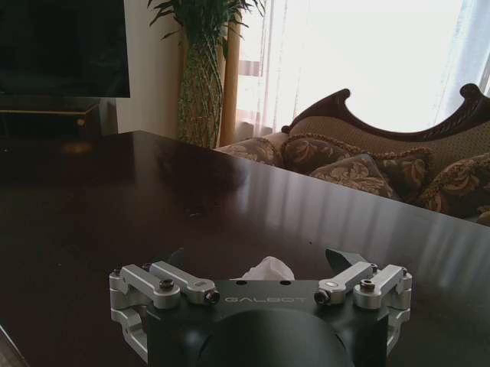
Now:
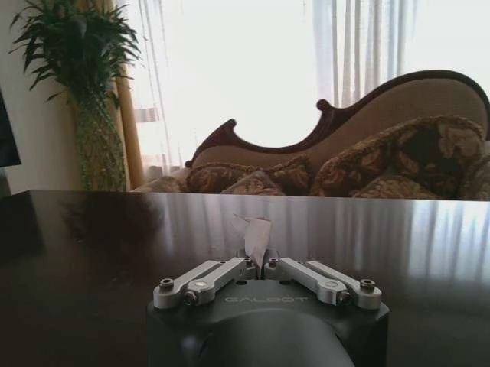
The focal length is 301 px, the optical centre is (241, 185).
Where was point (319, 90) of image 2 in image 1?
[462, 71]
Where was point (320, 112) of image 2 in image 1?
[462, 99]
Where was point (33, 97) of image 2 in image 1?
[151, 33]
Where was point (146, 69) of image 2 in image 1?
[262, 18]
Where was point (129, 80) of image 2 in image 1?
[242, 28]
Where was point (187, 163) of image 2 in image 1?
[284, 128]
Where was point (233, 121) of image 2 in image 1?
[347, 91]
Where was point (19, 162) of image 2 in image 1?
[128, 95]
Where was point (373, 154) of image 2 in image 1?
out of view
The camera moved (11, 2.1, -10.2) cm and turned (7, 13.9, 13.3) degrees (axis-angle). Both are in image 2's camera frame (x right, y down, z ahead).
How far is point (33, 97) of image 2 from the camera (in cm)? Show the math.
Match in image 1: (151, 33)
Lens distortion: small
With the camera's turn undone = (151, 33) rotated by (-7, -13.9, -13.3) degrees = (39, 96)
Disparity in x = 39 − 33 = 6 px, too small to triangulate
Depth ≈ 240.7 cm
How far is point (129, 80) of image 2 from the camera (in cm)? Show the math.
Match in image 1: (242, 28)
Lens distortion: small
With the camera's turn undone = (242, 28) rotated by (-7, -13.9, -13.3) degrees = (138, 79)
Disparity in x = 138 − 129 = 9 px, too small to triangulate
Depth ≈ 259.4 cm
